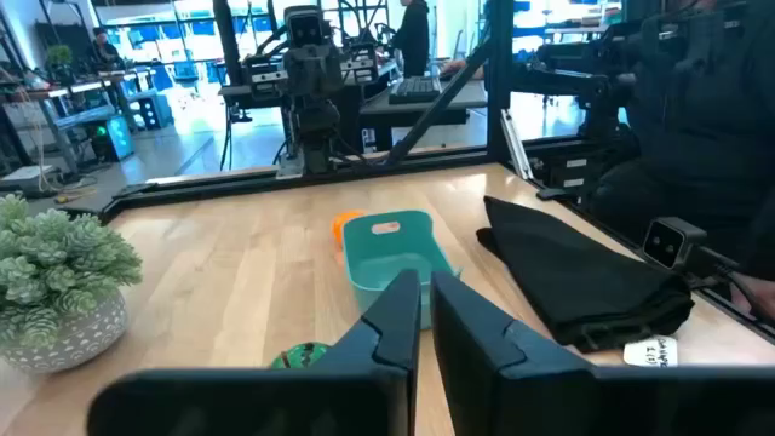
if the hand moves 50cm straight ahead, does it still fall short of the teal tupperware

No

Sideways, where's the teal tupperware compared to the fingertips? Answer in cm.

Left: 1.3cm

